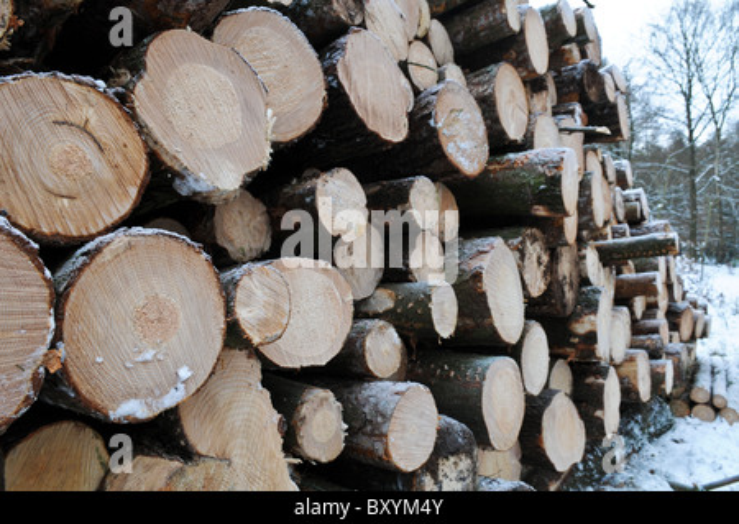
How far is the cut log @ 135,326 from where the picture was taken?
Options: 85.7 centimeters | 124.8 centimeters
124.8 centimeters

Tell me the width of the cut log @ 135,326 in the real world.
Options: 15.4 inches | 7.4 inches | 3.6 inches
15.4 inches

